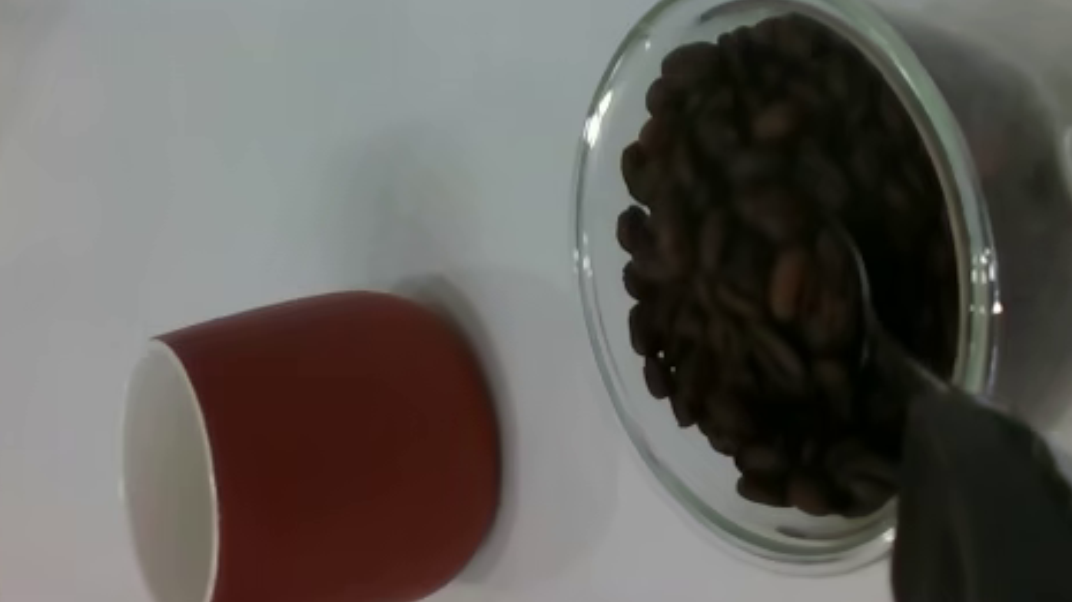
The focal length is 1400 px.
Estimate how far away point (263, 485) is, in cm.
35.8
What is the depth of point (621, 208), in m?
0.24
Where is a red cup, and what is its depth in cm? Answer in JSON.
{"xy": [312, 439], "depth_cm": 36.8}
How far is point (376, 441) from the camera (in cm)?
37.8
